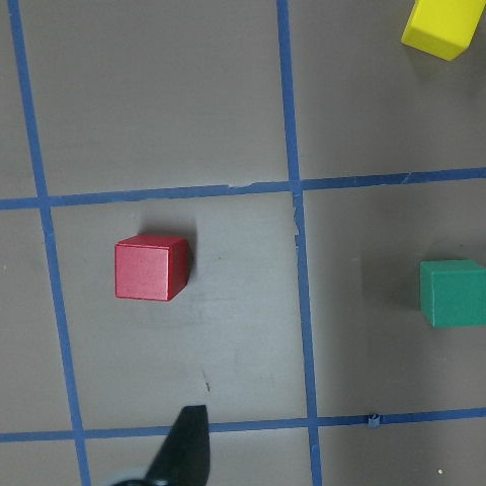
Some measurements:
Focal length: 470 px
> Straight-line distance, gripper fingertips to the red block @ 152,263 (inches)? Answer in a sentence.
Measured at the fingertips, my distance to the red block @ 152,263 is 11.3 inches.
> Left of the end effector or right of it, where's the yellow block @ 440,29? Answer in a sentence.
The lateral correction needed for the yellow block @ 440,29 is to the right.
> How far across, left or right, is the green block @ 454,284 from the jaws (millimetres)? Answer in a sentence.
The side-to-side move that centers the gripper on the green block @ 454,284 is 108 millimetres to the right.
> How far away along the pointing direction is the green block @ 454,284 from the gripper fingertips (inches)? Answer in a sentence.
The green block @ 454,284 lies ahead of the gripper tips, along the gripper axis, by 9.6 inches.
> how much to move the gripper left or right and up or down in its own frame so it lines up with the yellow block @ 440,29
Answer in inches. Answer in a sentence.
Aligning the claw with the yellow block @ 440,29 in the tool frame takes 3.5 inches to the right and 8.0 inches up.
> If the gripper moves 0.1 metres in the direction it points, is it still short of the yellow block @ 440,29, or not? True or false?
true
